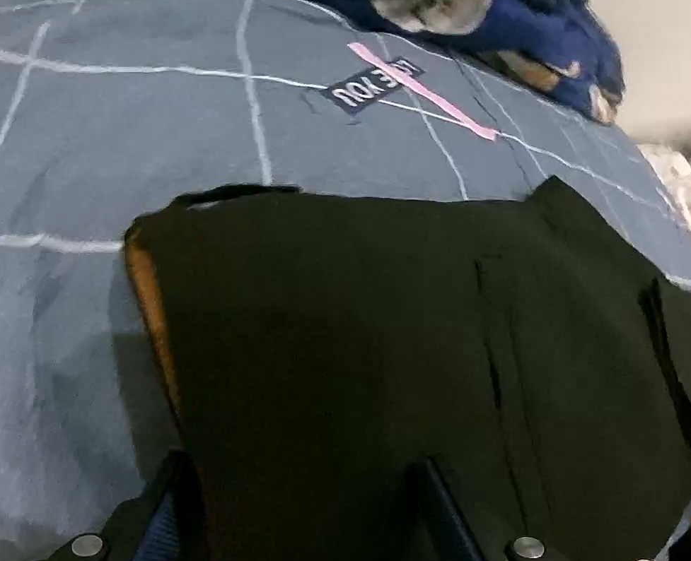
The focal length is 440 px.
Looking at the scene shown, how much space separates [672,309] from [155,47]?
1.380 ft

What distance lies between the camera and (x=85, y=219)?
0.135 m

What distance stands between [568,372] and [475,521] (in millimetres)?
111

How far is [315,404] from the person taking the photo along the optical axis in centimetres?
10.0

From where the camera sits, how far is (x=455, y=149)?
0.917 feet

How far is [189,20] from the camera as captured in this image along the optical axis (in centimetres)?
23.5

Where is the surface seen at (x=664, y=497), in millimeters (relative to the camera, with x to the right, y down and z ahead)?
(175, 105, 165)

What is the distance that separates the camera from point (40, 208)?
0.422 feet

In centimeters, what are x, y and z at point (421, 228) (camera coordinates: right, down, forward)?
(2.6, -1.8, 15.0)

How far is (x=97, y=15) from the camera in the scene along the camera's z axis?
21.1 centimetres

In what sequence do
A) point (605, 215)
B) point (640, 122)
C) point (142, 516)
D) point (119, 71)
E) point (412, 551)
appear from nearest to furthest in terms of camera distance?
point (142, 516) < point (412, 551) < point (119, 71) < point (605, 215) < point (640, 122)

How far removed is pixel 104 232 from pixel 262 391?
0.287 feet

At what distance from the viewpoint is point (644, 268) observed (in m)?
0.299

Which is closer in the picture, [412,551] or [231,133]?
[412,551]

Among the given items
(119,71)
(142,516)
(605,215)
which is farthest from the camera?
(605,215)

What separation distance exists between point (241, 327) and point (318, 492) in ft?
0.140

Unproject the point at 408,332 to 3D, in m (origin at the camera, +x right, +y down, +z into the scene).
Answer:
(0.018, 0.015, 0.123)

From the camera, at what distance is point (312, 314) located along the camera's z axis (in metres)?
0.109

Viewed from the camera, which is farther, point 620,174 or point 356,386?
point 620,174

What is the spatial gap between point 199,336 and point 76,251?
0.069m

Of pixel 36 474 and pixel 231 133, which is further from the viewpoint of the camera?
pixel 231 133

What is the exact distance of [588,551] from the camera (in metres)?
0.127

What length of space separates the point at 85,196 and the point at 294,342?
0.104 m
